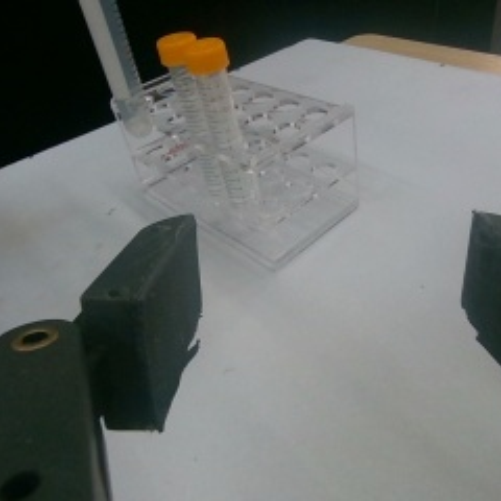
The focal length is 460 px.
**How wide do my fingers need to spread to hold the orange cap near (207, 53)? (Unit: m) Roughly is fine.**
0.02 m

